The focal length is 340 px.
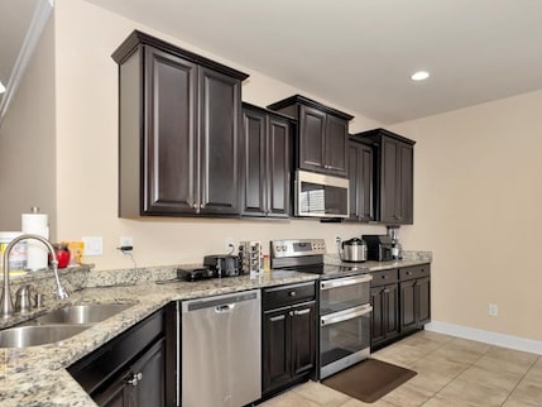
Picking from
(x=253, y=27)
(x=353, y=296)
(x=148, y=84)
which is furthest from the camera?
(x=353, y=296)

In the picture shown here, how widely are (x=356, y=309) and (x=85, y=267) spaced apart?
228 cm

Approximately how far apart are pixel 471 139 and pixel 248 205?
9.77 ft

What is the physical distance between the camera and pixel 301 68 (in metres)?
3.27

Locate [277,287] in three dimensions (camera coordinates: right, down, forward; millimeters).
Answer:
(52, 637, 2492)

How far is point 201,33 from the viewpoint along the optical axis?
2746mm

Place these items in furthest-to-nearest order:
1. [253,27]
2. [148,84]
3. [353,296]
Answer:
[353,296]
[253,27]
[148,84]

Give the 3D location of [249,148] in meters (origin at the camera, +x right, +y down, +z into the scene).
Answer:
(-0.17, -0.45, 2.86)

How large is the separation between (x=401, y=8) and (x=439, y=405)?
283 cm

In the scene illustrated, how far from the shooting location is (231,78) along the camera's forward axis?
263 centimetres

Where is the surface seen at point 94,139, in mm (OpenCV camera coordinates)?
(-1185, -420, 2357)

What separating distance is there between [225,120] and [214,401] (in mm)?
1941

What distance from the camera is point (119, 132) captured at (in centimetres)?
245

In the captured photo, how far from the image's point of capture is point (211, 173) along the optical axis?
2479mm

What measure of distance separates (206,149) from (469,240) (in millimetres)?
3332

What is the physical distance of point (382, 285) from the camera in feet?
11.5

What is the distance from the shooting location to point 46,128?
96.1 inches

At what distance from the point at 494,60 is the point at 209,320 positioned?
126 inches

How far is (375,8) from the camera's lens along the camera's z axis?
2343 millimetres

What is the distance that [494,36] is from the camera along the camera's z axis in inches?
103

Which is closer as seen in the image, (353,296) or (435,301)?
(353,296)

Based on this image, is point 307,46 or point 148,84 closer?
point 148,84

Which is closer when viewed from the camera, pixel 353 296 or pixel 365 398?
pixel 365 398
